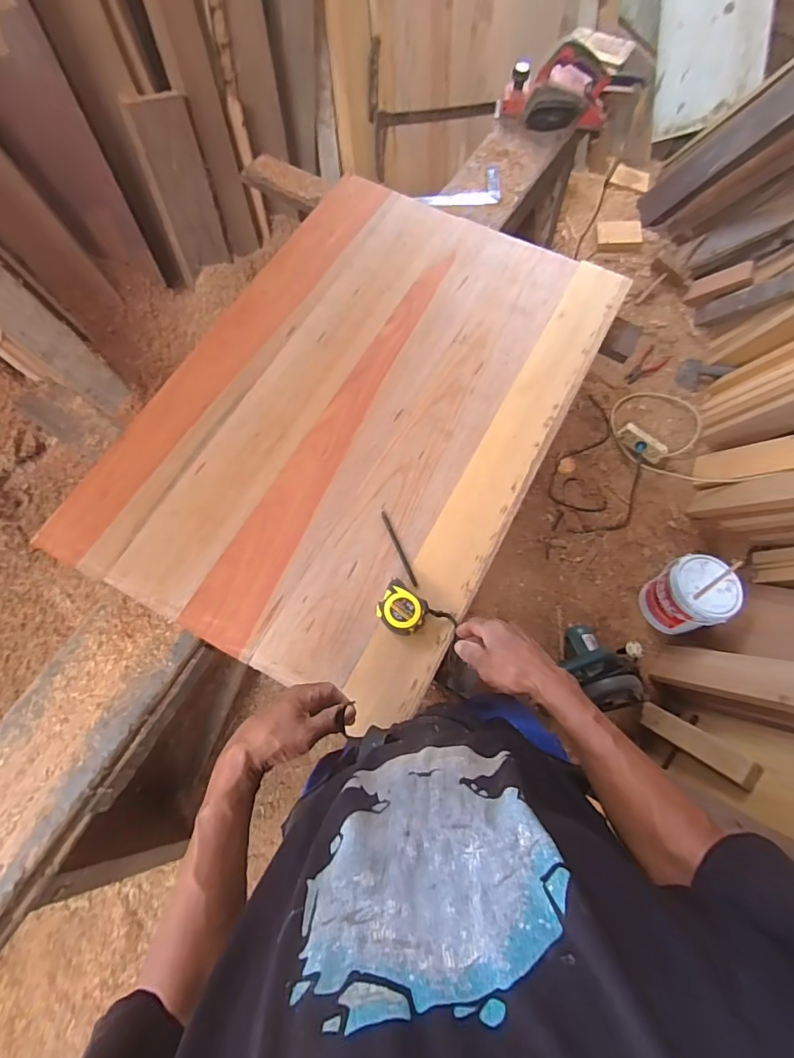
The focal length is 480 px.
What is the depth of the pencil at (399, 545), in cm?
77.5
